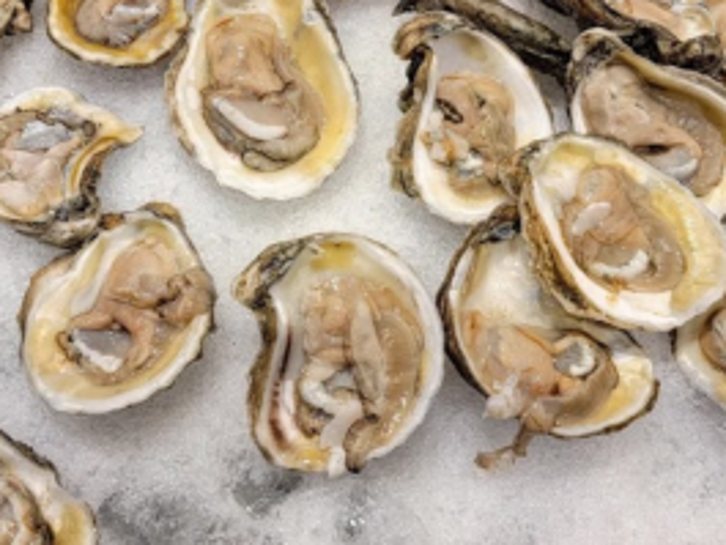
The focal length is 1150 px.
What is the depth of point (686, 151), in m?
0.45
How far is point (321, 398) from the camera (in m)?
0.38
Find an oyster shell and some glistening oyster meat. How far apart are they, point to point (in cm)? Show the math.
Oyster shell: pixel (535, 346), depth ≈ 39.6 cm
Glistening oyster meat: pixel (338, 351), depth ≈ 39.2 cm
Gap across the image ≈ 6.7 cm
Depth gap = 39.6 - 39.2 = 0.4 cm
Straight-line distance = √(gap across the image² + depth gap²) = √(6.7² + 0.4²) = 6.7 cm
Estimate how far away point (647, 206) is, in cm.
41.7
